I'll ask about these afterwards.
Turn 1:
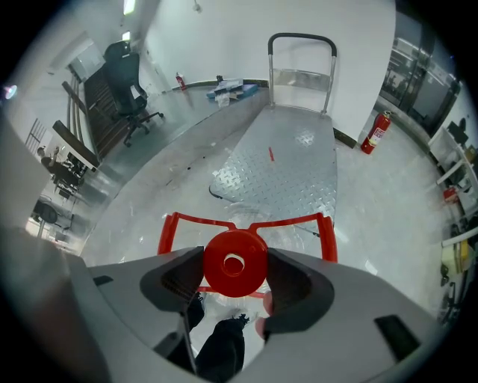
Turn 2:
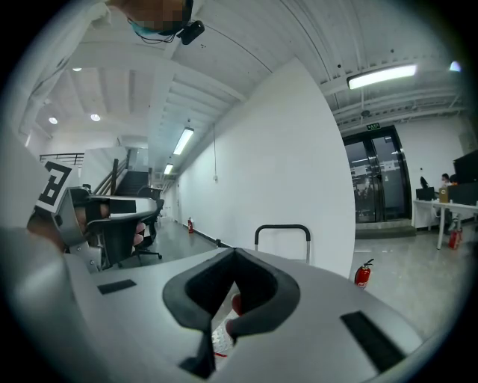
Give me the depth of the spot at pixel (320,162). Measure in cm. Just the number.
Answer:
81.4
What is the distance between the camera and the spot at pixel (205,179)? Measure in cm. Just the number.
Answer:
236.3
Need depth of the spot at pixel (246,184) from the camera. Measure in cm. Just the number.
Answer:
145.9
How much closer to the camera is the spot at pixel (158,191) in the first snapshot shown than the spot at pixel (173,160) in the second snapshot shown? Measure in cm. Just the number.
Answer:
261.1
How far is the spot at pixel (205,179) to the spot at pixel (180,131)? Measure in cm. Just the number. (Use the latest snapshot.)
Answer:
126.0
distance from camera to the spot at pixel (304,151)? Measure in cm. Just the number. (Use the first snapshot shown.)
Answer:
59.4
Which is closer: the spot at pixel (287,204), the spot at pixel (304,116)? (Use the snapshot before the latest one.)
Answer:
spot at pixel (287,204)
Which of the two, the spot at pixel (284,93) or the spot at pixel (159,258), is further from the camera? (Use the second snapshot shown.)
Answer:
spot at pixel (159,258)
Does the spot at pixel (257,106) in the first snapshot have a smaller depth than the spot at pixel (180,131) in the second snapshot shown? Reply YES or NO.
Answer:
YES
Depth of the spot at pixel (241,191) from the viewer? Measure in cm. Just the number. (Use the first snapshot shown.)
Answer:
54.8
